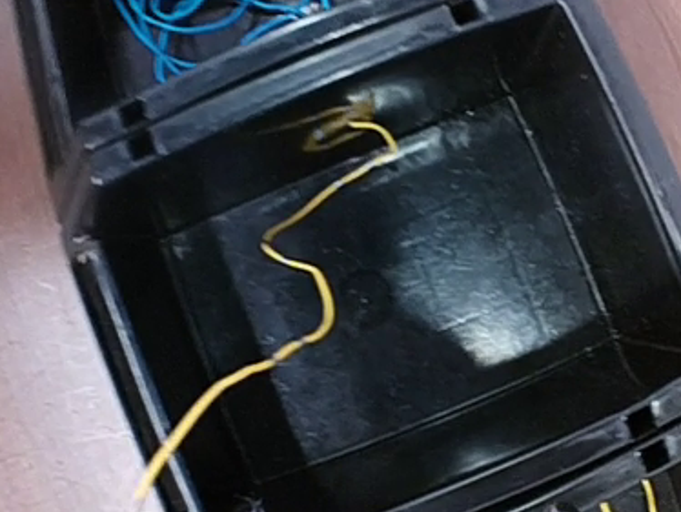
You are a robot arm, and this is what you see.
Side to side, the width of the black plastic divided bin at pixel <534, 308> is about 11.8 centimeters.
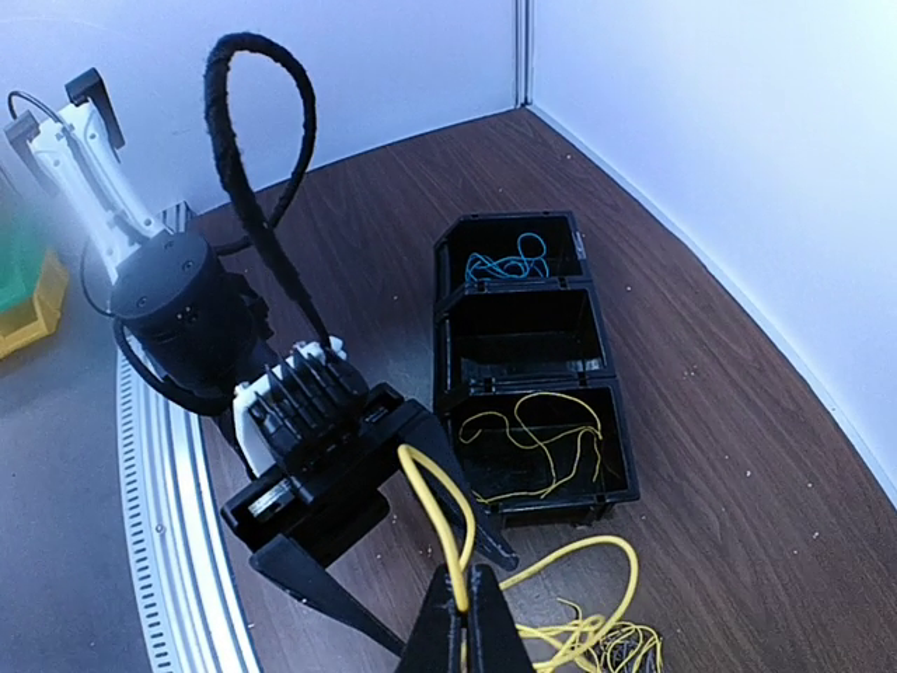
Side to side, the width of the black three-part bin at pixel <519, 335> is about 17.9 centimeters.
